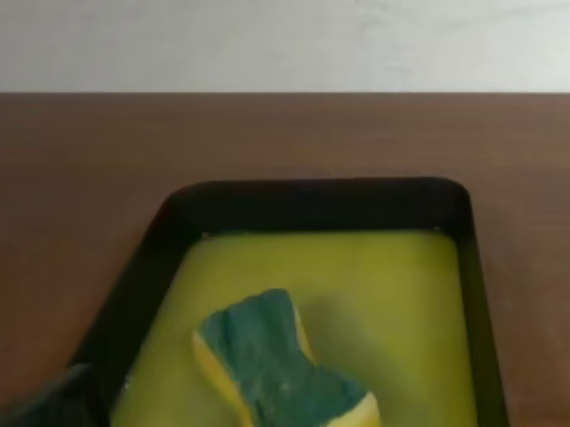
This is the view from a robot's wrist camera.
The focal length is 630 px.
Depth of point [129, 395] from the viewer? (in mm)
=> 329
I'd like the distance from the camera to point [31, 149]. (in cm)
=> 58.8
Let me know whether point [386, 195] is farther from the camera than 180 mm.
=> yes
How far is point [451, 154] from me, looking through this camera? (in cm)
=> 49.8
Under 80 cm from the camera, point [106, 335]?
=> yes
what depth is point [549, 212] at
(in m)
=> 0.413
